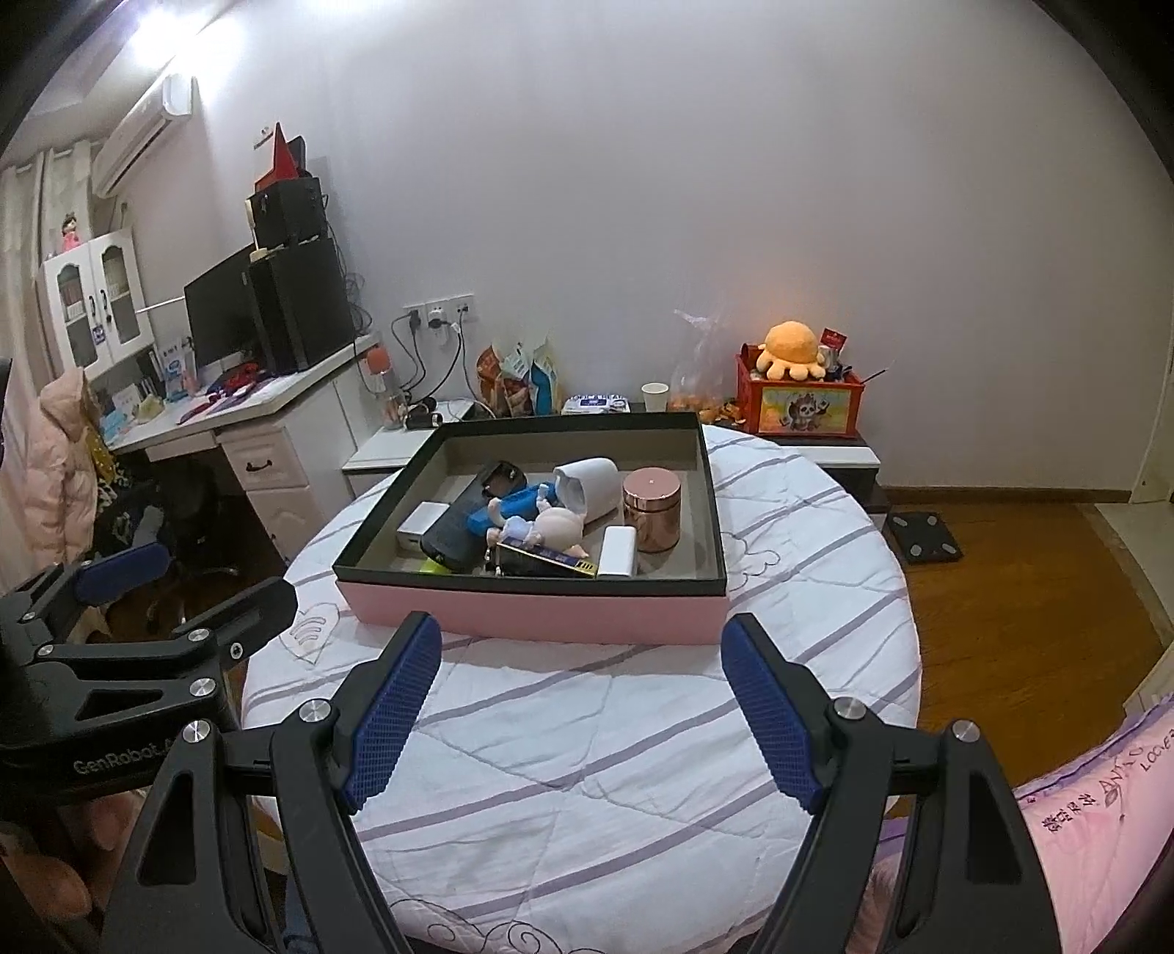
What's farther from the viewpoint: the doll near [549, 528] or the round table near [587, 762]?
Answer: the doll
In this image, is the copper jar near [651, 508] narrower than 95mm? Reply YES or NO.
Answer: YES
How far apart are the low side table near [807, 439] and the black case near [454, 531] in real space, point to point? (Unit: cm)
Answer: 104.0cm
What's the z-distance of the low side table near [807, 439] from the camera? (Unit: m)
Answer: 1.097m
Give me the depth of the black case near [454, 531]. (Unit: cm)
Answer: 36.7cm
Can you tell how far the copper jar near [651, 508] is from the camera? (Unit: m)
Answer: 0.337m
